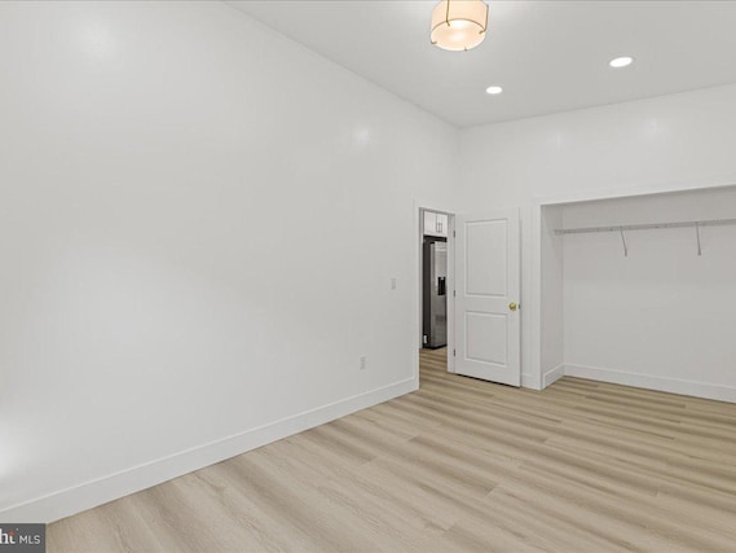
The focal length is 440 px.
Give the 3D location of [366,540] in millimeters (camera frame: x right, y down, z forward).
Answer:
(-6, 1295, 2170)

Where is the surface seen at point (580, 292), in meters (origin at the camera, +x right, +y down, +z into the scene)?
(2.56, 0.19, 5.32)

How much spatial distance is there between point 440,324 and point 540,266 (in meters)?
2.67

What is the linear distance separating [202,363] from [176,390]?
0.23m

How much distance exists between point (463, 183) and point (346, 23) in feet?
9.05

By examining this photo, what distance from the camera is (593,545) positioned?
6.94ft

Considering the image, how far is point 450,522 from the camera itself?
2316mm

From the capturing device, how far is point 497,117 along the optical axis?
5115mm

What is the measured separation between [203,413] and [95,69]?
7.07 feet

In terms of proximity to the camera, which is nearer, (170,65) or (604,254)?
(170,65)

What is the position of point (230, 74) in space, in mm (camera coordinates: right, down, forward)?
(-955, -1406, 3089)

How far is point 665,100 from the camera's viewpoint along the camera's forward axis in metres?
4.36

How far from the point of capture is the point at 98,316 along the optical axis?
247 centimetres

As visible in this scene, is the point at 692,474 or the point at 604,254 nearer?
the point at 692,474

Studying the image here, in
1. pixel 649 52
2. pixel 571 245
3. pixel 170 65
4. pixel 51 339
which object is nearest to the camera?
pixel 51 339

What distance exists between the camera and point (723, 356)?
14.5 feet

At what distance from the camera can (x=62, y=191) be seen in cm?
235

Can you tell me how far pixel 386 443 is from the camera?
3368mm

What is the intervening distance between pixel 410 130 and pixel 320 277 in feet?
6.82

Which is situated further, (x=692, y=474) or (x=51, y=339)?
(x=692, y=474)

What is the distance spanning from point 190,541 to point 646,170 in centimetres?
492

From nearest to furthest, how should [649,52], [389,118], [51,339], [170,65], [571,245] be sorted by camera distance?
[51,339]
[170,65]
[649,52]
[389,118]
[571,245]

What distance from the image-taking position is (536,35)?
335 centimetres
